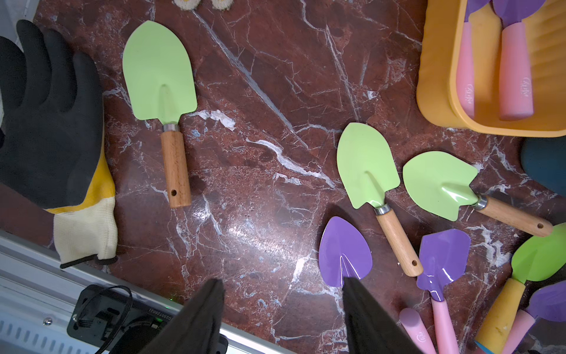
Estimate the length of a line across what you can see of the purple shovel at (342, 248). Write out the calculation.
Real size ≈ 6.5 cm
Edge pixels: (318, 258), (365, 240)
Apparent size = √((365 − 318)² + (258 − 240)²) = 50 px
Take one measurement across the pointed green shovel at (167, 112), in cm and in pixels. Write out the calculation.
Real size ≈ 6.4 cm
Edge pixels: (142, 119), (196, 106)
Apparent size = √((196 − 142)² + (119 − 106)²) = 56 px
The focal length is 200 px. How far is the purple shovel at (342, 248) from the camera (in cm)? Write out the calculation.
Distance = focal length × real size / apparent size = 200 × 6.5 / 50 = 26.0 cm
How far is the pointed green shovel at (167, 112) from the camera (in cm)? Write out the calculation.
Distance = focal length × real size / apparent size = 200 × 6.4 / 56 = 22.9 cm
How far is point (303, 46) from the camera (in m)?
0.232
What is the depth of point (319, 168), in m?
0.254
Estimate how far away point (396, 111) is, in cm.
24.9
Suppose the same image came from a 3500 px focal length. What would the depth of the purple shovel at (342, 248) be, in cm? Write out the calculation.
Distance = focal length × real size / apparent size = 3500 × 6.5 / 50 = 455.0 cm
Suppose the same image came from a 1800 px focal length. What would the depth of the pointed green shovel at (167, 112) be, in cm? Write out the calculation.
Distance = focal length × real size / apparent size = 1800 × 6.4 / 56 = 205.7 cm
